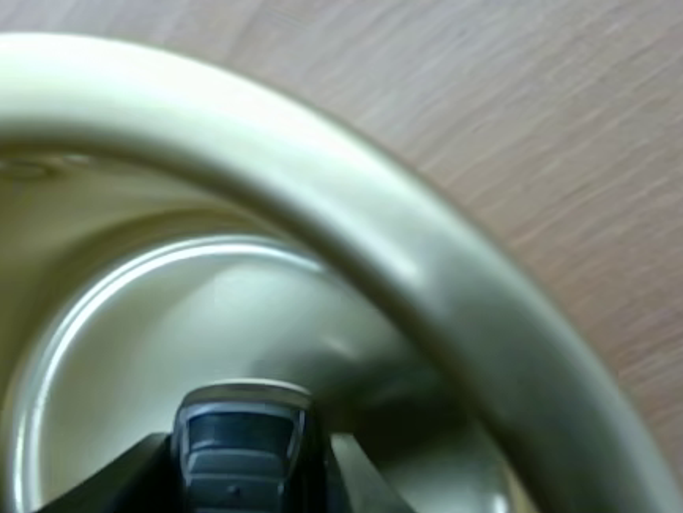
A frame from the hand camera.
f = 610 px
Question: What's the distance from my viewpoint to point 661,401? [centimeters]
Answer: Approx. 10.9 centimeters

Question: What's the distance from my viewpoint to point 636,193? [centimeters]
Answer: Approx. 10.9 centimeters

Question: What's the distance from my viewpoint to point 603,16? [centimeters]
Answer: Approx. 10.9 centimeters

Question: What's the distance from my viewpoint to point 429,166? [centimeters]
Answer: Approx. 12.0 centimeters

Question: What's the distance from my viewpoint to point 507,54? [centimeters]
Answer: Approx. 11.5 centimeters

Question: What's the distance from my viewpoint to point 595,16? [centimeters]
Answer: Approx. 11.0 centimeters

